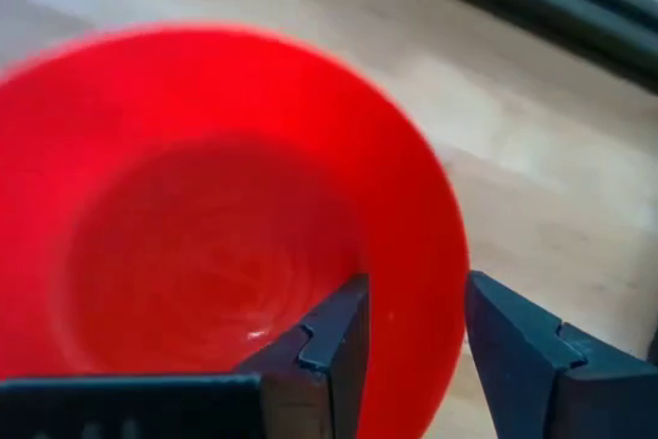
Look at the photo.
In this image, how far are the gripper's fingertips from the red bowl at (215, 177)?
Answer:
Measured at the fingertips, my distance to the red bowl is 3 inches.
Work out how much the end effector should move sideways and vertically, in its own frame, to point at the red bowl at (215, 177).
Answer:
The in-plane displacement from the gripper axis to the red bowl at (215, 177) amounts to 3 inches to the left and 1 inch up.
